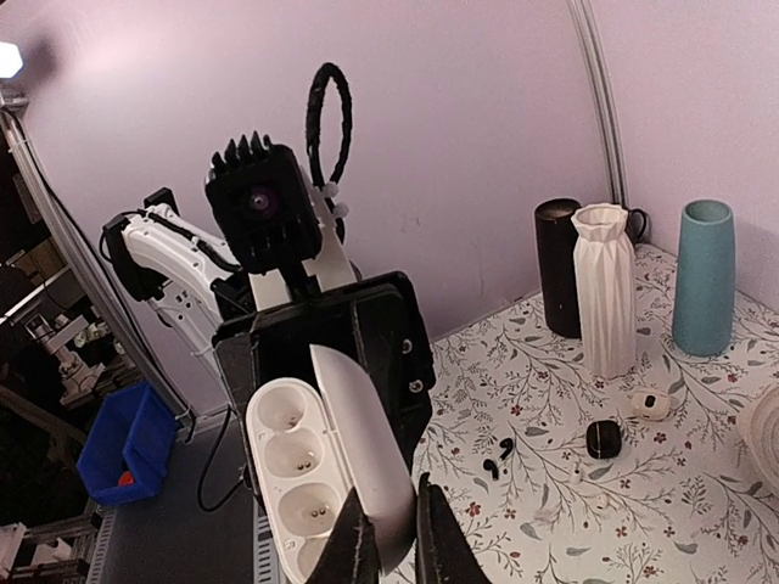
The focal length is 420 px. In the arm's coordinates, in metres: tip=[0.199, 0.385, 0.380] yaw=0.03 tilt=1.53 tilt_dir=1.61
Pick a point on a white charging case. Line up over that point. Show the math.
White charging case: pixel (318, 444)
Going straight down, the gripper lands at: (396, 502)
Offset right in the image ≈ -0.018 m
Offset up in the image ≈ 0.016 m
Image right, in the arm's axes = (cos(yaw), sin(yaw)) = (cos(0.03), sin(0.03)) = (1.000, 0.030)
Image up, in the arm's axes = (-sin(yaw), cos(yaw)) = (-0.030, 1.000)
Move = offset right × image right + offset up × image up = -0.018 × (1.000, 0.030) + 0.016 × (-0.030, 1.000) = (-0.018, 0.015) m
New position = tip + move = (0.199, 0.385) + (-0.018, 0.015) = (0.181, 0.400) m
Length of the move = √((-0.018)² + 0.015²) = 0.023 m
Already lined up (within 0.02 m)? 0.023 ≥ 0.02, so no
